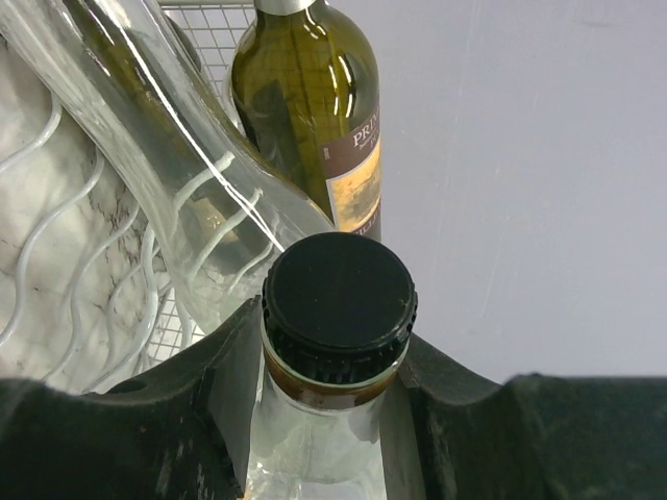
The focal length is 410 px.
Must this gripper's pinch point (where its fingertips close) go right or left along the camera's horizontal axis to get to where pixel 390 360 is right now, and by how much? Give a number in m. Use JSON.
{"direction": "right", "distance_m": 0.017}

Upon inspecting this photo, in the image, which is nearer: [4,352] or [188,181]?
[188,181]

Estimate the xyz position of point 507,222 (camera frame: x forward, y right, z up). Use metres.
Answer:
(0.383, 0.160, 0.029)

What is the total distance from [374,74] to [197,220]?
0.404 ft

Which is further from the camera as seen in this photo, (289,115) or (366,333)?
(289,115)

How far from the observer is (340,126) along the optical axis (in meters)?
0.195

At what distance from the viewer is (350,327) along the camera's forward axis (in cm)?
7.5

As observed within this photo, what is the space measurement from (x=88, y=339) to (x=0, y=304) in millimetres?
69

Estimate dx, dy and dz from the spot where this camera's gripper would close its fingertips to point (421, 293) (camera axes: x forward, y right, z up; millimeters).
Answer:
(301, 99, -25)

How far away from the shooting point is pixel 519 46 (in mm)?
301

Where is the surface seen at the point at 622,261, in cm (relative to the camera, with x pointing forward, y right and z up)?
(38.0, 26.9, -0.8)

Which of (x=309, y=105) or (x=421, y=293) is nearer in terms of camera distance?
(x=309, y=105)

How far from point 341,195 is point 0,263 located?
18.1 cm

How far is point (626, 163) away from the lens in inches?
13.05

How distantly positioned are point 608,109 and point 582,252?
0.438 feet

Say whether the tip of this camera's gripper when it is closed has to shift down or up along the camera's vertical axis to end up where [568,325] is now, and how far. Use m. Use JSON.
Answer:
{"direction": "down", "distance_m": 0.058}

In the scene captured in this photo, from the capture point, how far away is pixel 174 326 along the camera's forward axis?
377 millimetres

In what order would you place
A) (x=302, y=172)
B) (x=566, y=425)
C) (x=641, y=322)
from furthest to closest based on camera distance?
(x=641, y=322) > (x=302, y=172) > (x=566, y=425)

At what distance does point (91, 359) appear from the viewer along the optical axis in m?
0.277

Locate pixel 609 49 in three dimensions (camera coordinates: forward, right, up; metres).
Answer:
(0.291, 0.196, 0.147)

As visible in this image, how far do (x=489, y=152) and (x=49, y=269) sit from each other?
0.334 meters

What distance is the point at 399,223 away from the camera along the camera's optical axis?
40.6cm

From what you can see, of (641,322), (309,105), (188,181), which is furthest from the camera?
(641,322)

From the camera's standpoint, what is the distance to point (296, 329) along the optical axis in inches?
2.91

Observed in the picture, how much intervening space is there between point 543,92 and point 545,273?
17.7 cm

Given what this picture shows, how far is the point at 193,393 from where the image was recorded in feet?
0.224

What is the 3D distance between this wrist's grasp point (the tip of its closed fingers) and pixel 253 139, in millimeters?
94
